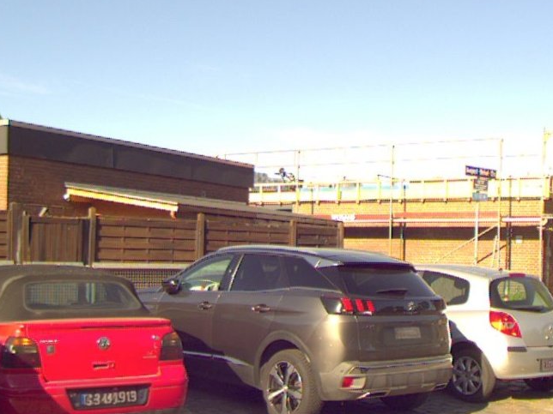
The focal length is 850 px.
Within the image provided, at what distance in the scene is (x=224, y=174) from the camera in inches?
806

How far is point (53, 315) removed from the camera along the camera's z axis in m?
6.28

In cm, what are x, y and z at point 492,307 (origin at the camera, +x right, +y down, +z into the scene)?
(242, 109, 938)

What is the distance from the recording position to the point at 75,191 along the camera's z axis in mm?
16273

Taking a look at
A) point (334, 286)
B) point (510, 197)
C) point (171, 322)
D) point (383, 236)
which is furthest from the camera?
point (383, 236)

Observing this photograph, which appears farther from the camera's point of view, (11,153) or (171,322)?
(11,153)

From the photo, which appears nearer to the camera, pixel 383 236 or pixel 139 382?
pixel 139 382

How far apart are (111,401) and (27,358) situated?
692 mm

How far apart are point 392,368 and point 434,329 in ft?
2.42

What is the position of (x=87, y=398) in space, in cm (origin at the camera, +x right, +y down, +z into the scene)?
(-142, 138, 626)

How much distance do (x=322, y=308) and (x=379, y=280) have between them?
0.66 meters

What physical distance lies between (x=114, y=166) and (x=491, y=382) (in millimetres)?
9670

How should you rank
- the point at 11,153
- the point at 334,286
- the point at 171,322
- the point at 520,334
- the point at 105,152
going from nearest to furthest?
the point at 171,322 < the point at 334,286 < the point at 520,334 < the point at 11,153 < the point at 105,152

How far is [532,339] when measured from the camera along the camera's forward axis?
31.1 feet

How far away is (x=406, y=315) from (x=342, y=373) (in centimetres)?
91

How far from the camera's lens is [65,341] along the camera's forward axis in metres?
6.30

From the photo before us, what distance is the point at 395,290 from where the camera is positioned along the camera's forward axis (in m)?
7.86

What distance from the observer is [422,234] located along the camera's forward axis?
23909 mm

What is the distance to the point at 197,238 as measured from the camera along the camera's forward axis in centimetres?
1390

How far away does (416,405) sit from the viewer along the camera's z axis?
869cm

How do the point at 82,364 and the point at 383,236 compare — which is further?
the point at 383,236

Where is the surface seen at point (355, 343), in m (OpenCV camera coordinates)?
(0.70, 1.18, 7.52)

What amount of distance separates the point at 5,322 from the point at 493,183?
57.3ft
